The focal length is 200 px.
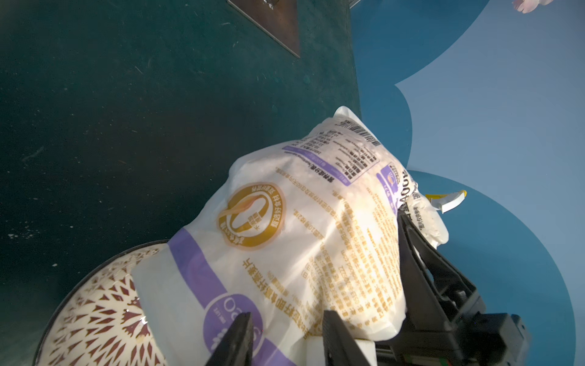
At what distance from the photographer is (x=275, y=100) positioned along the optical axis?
11.92 inches

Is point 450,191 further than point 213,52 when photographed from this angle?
Yes

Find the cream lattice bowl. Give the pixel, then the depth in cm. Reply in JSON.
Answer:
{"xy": [101, 304], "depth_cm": 13.8}

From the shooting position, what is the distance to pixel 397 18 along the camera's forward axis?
494 mm

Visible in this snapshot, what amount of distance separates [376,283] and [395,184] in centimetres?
6.8

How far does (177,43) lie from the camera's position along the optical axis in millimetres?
206

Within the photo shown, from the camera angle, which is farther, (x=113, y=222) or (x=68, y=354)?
(x=113, y=222)

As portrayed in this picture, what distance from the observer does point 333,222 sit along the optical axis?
112 millimetres

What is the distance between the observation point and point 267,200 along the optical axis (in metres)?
0.11

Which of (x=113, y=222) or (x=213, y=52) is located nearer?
(x=113, y=222)

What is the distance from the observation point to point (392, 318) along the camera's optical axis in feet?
0.37

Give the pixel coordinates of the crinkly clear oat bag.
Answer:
(300,221)

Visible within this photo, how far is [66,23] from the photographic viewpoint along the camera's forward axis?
0.494ft

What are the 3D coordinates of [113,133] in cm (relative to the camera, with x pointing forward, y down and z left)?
(16.6, -4.9, 14.2)

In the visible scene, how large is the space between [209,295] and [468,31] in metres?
0.64

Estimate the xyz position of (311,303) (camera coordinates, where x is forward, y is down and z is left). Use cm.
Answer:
(10.5, 5.0, -1.2)

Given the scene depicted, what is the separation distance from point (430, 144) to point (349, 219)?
0.52 m

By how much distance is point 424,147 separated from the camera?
508 mm

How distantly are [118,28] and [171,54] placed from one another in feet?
0.13
